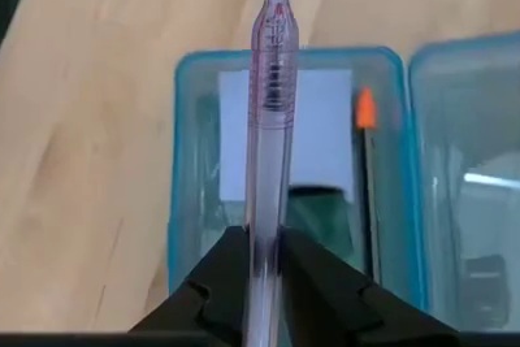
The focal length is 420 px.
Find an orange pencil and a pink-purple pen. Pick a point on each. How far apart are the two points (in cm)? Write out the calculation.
Orange pencil: pixel (365, 111), depth ~ 24.9 cm
Pink-purple pen: pixel (272, 130), depth ~ 10.2 cm
Gap in the image plane ~ 7.5 cm
Depth gap = 24.9 - 10.2 = 14.7 cm
Distance = sqrt(gap in the image plane**2 + depth gap**2) = sqrt(7.5**2 + 14.7**2) = 16.5 cm
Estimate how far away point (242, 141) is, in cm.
25.4
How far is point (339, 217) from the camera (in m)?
0.174
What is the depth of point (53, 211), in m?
0.259
